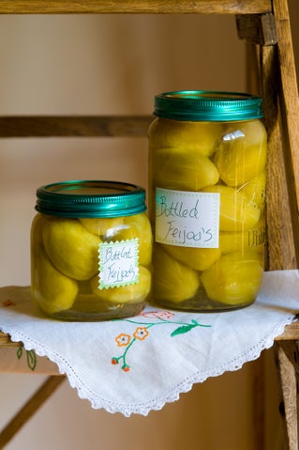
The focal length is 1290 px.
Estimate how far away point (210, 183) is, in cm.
104.6
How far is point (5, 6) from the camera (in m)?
1.040
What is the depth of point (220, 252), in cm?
105.8
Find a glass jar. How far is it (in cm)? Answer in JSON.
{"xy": [207, 200], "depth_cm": 104.4}
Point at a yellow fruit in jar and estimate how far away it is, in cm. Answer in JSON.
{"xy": [186, 135], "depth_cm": 104.3}
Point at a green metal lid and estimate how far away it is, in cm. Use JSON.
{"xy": [91, 199], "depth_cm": 101.9}
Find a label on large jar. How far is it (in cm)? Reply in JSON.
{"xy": [187, 218], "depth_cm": 105.0}
